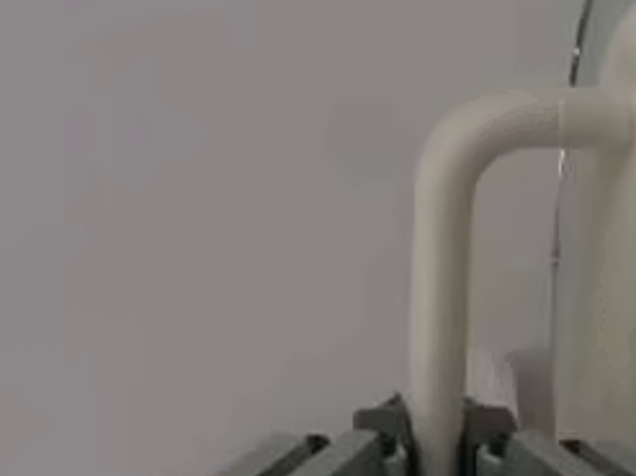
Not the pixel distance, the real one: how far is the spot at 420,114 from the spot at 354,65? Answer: ~5.7 centimeters
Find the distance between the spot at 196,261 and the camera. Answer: Looks like 66.4 centimeters.
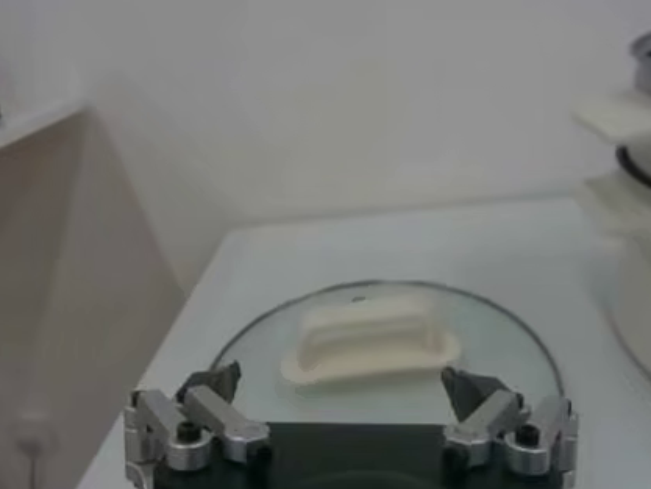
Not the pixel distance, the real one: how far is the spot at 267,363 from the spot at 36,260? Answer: ~53.1 centimeters
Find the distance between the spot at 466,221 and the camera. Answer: Looks like 63.3 centimeters.
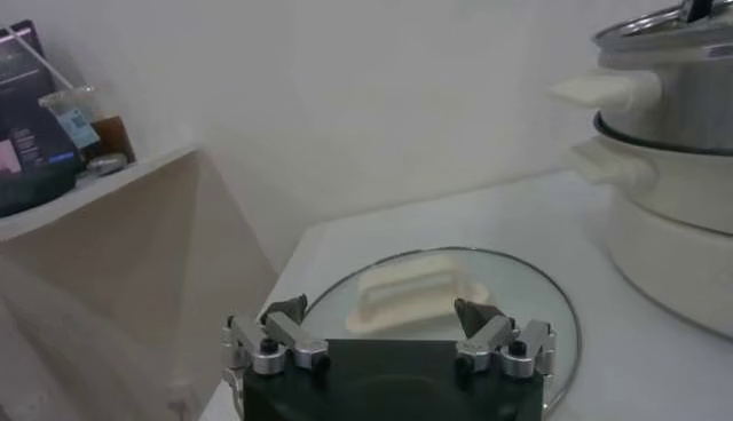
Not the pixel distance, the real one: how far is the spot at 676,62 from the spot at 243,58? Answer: ~57.3 centimeters
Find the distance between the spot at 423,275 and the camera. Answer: Looks like 34.5 centimeters.
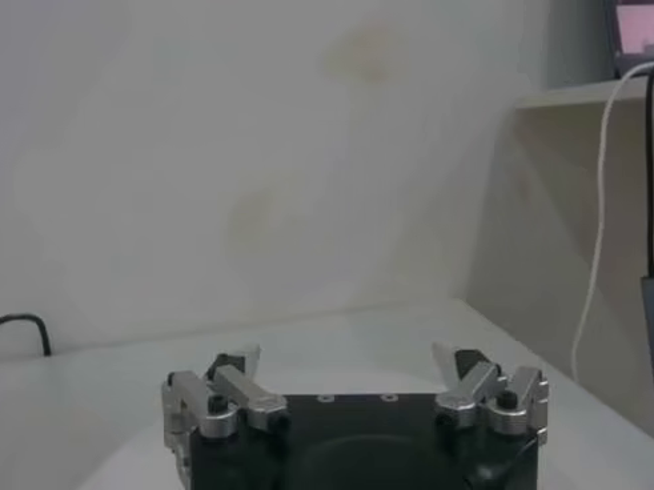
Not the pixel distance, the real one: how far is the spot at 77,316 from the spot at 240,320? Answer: ~19.6 centimeters
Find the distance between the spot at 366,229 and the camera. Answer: Looks like 58.8 centimeters.
